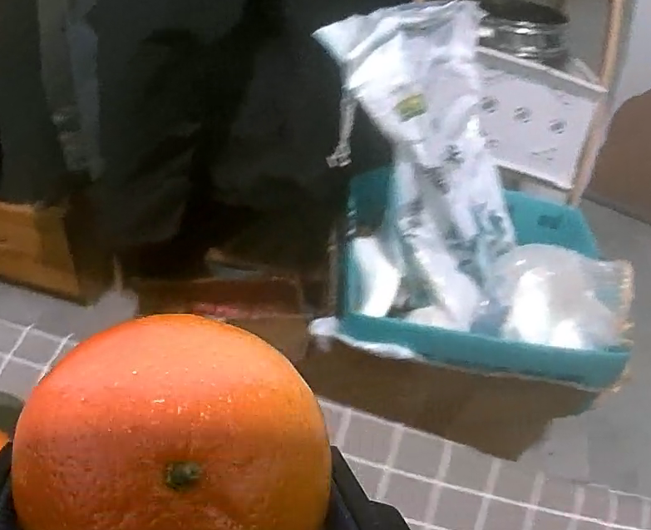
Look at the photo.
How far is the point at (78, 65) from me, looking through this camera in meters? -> 0.493
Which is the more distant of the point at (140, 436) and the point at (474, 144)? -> point at (474, 144)
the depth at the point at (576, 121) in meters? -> 0.659
